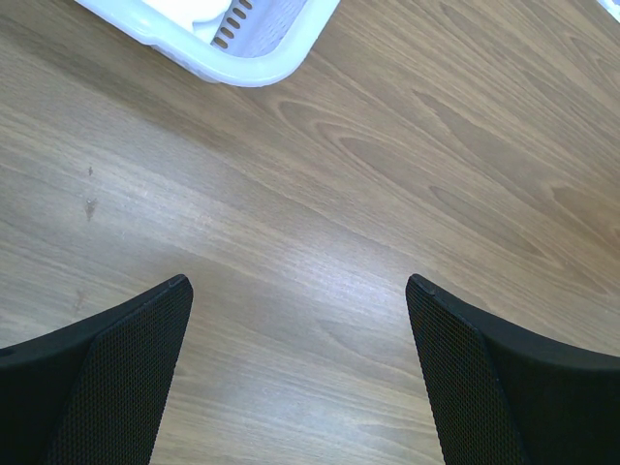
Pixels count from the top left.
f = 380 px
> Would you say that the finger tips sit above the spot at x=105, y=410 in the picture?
yes
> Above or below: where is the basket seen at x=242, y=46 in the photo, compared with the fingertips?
above
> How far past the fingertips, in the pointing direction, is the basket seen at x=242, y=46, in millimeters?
208
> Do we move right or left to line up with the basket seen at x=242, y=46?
left
